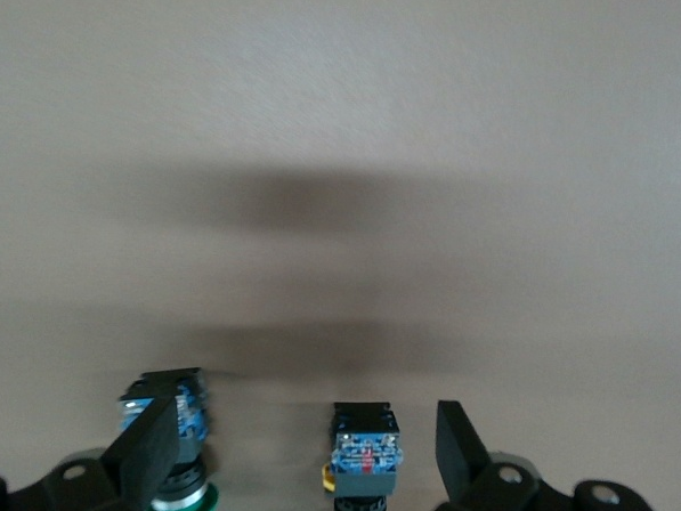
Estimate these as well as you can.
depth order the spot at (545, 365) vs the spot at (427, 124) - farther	the spot at (545, 365)
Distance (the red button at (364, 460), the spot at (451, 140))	17 cm
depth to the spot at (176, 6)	20 cm
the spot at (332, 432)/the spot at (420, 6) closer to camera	the spot at (420, 6)
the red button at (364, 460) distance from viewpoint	23 cm
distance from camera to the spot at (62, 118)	21 cm
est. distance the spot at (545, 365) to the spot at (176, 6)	27 cm
